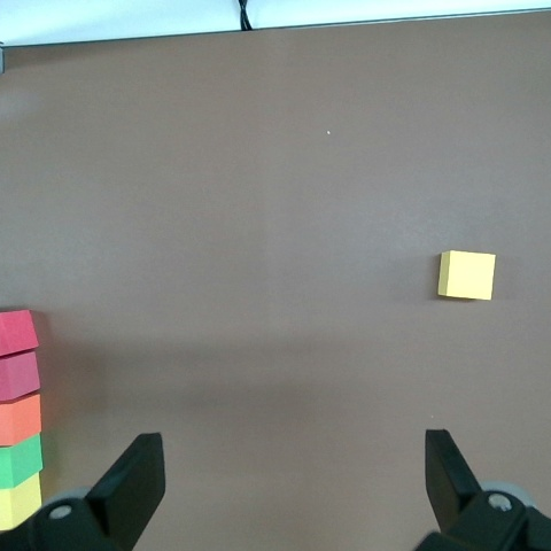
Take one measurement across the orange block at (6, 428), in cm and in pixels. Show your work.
Physical size ~ 6.4 cm
Opposite edges: (2, 402), (10, 445)
Apparent size = sqrt((10 - 2)**2 + (445 - 402)**2) = 44 px
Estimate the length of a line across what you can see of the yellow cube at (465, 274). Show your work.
Physical size ~ 6.4 cm
Opposite edges: (464, 298), (468, 251)
Apparent size = sqrt((468 - 464)**2 + (298 - 251)**2) = 47 px
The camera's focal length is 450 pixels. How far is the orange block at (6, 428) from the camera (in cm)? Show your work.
Distance from the camera = focal length * physical size / apparent size = 450 * 6.4 / 44 = 65.5 cm
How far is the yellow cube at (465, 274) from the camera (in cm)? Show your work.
Distance from the camera = focal length * physical size / apparent size = 450 * 6.4 / 47 = 61.3 cm
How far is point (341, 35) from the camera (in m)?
0.66
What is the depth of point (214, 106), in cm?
67.6
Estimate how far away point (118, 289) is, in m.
0.69
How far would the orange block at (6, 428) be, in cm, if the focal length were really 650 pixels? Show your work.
Distance from the camera = focal length * physical size / apparent size = 650 * 6.4 / 44 = 94.5 cm
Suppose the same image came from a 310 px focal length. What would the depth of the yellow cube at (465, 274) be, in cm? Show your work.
Distance from the camera = focal length * physical size / apparent size = 310 * 6.4 / 47 = 42.2 cm
